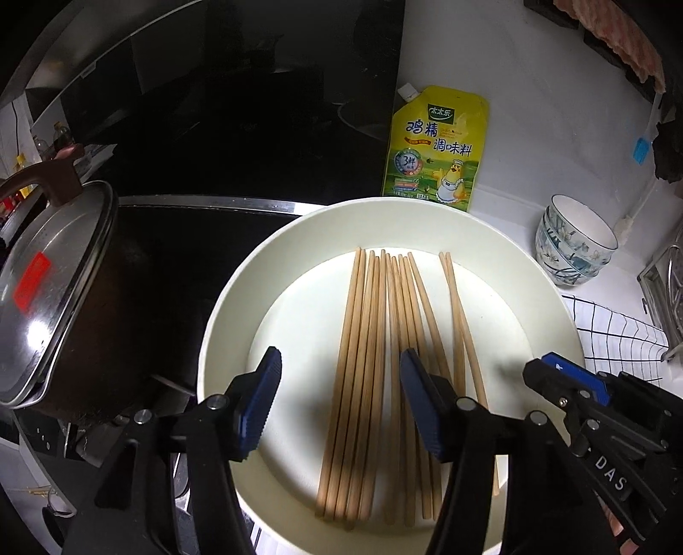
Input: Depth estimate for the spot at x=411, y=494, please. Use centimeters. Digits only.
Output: 13.9
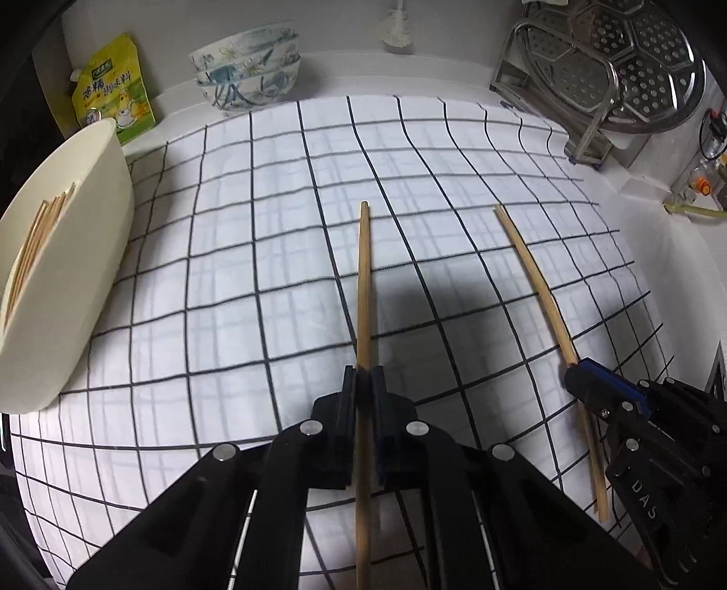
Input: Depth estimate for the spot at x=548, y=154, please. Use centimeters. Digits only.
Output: 24.6
